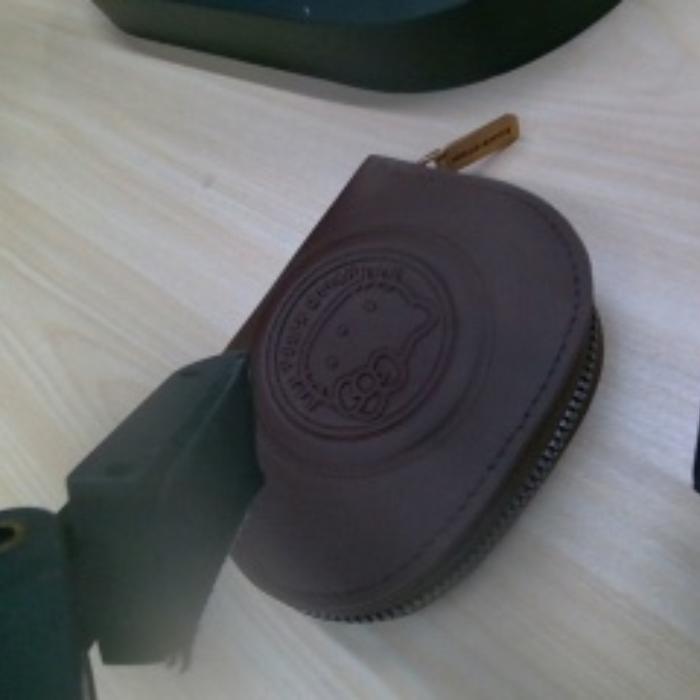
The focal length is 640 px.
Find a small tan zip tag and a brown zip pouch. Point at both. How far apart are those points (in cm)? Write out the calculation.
Small tan zip tag: at (491, 138), depth ≈ 18.4 cm
Brown zip pouch: at (418, 336), depth ≈ 14.6 cm
Difference across the image ≈ 6.2 cm
Depth difference = 18.4 − 14.6 = 3.8 cm
Straight-line distance = √(difference across the image² + depth difference²) = √(6.2² + 3.8²) = 7.3 cm
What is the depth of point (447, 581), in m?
0.134
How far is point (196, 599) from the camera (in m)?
0.077
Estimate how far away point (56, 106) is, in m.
0.299
